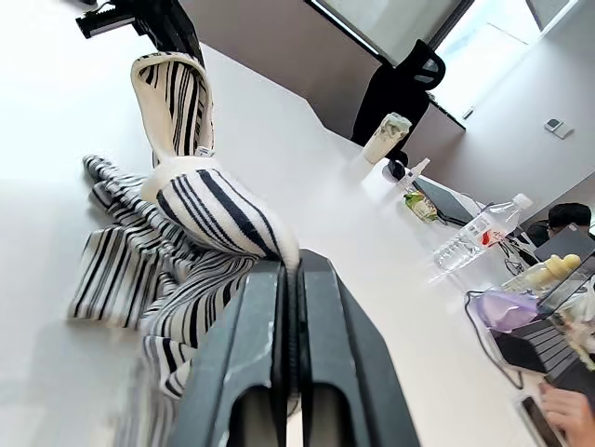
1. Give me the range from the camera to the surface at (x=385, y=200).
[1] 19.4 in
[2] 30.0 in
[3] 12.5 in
2
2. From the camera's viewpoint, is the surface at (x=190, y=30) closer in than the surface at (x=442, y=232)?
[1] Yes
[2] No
1
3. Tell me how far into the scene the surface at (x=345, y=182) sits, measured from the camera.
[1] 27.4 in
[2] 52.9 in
1
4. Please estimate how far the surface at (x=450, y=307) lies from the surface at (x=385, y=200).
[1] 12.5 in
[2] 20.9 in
1
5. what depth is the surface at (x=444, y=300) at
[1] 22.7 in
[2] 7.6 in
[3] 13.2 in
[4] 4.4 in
1
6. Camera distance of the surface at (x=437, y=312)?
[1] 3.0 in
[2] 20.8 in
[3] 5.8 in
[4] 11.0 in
2
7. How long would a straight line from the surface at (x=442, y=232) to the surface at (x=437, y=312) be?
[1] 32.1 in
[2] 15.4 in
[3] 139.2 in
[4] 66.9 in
2
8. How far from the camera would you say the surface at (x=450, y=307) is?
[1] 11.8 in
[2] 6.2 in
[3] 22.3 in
3
